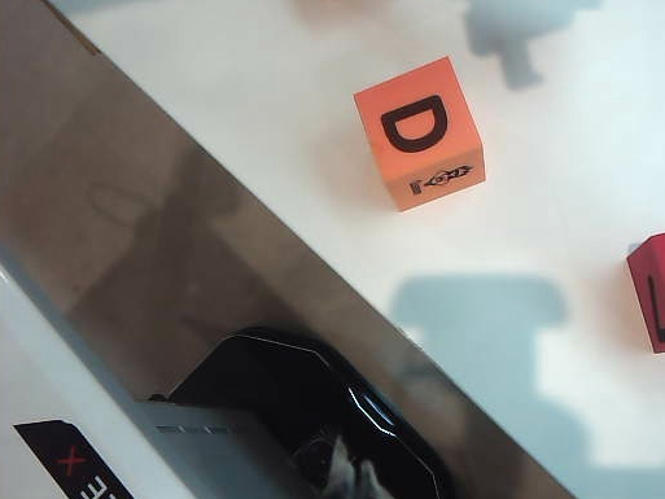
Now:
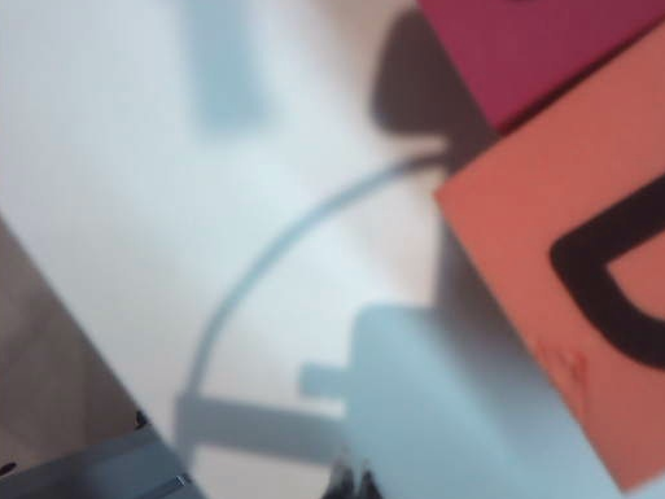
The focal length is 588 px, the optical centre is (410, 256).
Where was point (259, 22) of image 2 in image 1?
out of view
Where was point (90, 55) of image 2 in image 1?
[194, 16]
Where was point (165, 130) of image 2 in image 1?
[231, 42]
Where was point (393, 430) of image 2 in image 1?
[338, 143]
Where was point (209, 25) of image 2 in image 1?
[253, 1]
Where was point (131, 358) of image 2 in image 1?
[212, 138]
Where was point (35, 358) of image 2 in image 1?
out of view
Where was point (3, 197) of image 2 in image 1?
[143, 80]
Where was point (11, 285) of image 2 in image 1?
out of view
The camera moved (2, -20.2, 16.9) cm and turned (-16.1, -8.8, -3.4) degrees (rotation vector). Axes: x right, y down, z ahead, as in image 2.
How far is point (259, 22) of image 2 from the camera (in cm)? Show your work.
In image 1: out of view, so can't triangulate
Estimated depth: about 15.0 cm
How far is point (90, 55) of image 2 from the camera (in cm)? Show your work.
In image 1: (194, 16)
Lens distortion: small
Corrected for the turn = (194, 16) rotated by (16.1, 8.8, 3.4) degrees = (285, -203)
Parallax in y = -203 - 55 = -258 px
Pixels from centre = -203 - 256 = -459 px
Depth = (focal length * move down - pixels from centre * move ahead) / parallax = (588 * (-20.2) - (-459) * 16.9) / (-258) = (-11877.6 - (-7757.1)) / (-258) = -4120.5 / (-258) = 16.0 cm
